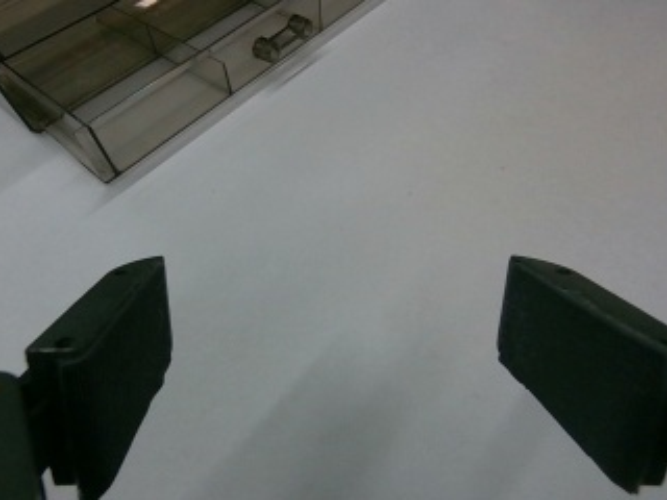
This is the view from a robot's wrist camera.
Estimate the distance between the camera and pixel 628,248. Answer: 17 centimeters or so.
Estimate the distance between the camera and pixel 322,419. Answer: 14 centimeters or so.
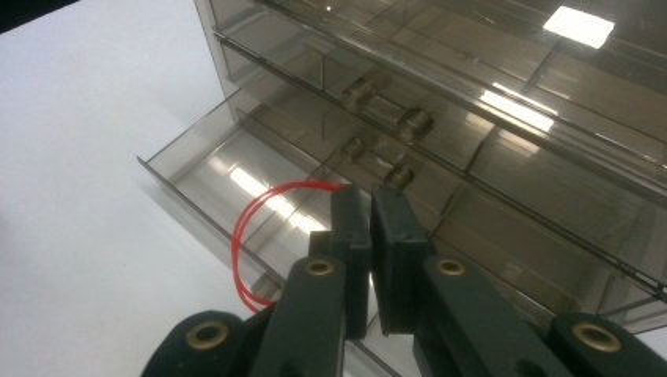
Estimate the distance between the camera and pixel 73,338. Answer: 17 centimeters or so.
Estimate the distance between the camera and pixel 247,46. Answer: 17 centimeters or so.
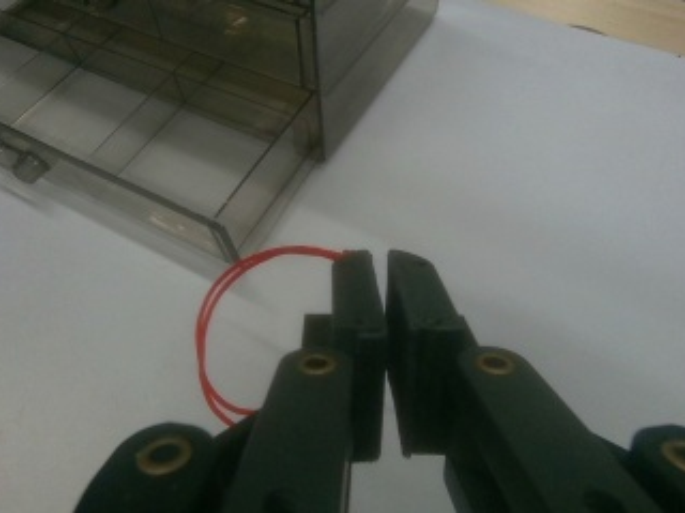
Estimate the distance between the camera and pixel 39,253. Answer: 19 centimeters or so.
Estimate the distance between the camera and pixel 638,372. Answer: 16 centimeters or so.
